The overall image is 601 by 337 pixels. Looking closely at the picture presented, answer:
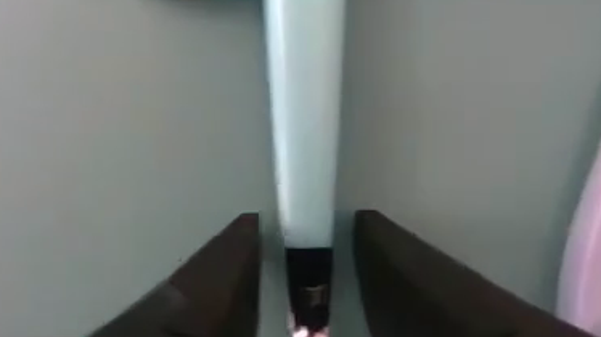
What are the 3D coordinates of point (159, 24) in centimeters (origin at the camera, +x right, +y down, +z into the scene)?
(-3.0, -3.1, 10.7)

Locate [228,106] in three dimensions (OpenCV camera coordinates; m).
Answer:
(-0.015, -0.013, 0.107)

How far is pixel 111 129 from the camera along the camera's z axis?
0.352ft

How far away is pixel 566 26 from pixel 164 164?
0.282 ft

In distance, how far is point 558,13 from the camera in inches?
4.18

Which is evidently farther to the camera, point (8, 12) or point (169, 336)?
point (8, 12)

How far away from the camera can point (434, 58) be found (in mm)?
106

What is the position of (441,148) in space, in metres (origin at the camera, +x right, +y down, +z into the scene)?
(0.028, -0.004, 0.107)

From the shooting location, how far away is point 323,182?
9.7cm

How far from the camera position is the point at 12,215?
108mm

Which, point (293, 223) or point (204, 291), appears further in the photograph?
point (293, 223)

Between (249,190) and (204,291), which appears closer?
(204,291)

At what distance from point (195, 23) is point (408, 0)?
0.146ft

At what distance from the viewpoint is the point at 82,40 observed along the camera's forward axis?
0.353 feet

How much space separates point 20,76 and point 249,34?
5.1 cm

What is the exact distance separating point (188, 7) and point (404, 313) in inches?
2.89

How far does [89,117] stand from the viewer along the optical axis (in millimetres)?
107

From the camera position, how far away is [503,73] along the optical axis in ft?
0.35

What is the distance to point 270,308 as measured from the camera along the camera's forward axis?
0.10m
